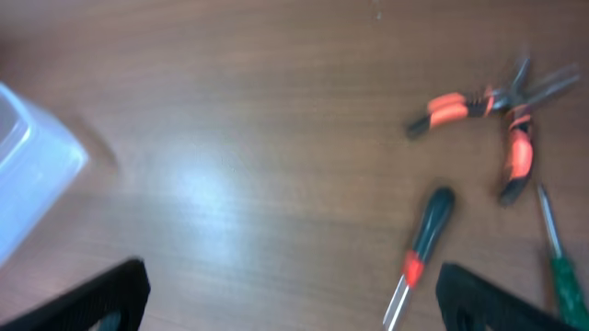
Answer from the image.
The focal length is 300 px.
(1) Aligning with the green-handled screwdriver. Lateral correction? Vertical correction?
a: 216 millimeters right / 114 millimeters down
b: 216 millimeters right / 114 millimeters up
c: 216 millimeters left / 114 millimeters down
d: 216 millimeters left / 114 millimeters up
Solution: a: 216 millimeters right / 114 millimeters down
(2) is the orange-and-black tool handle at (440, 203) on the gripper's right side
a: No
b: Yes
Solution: b: Yes
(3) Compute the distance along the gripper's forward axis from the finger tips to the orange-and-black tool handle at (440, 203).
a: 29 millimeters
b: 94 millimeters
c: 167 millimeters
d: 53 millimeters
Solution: c: 167 millimeters
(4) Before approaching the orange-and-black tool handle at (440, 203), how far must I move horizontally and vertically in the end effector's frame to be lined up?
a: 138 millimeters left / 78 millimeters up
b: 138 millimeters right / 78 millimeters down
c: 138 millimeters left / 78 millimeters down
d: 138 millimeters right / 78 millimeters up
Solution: b: 138 millimeters right / 78 millimeters down
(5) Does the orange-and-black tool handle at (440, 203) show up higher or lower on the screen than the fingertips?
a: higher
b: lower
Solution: a: higher
